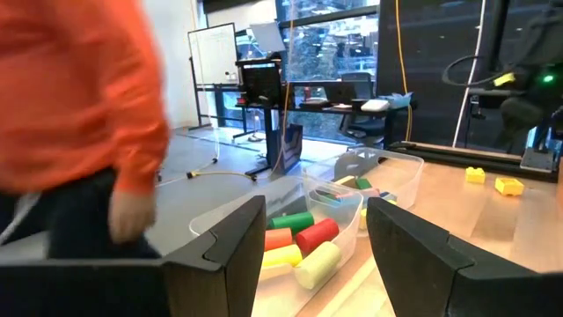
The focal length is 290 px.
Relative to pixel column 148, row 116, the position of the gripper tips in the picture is lower.
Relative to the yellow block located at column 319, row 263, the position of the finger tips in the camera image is higher.
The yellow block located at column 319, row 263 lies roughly 24 cm from the fingertips.
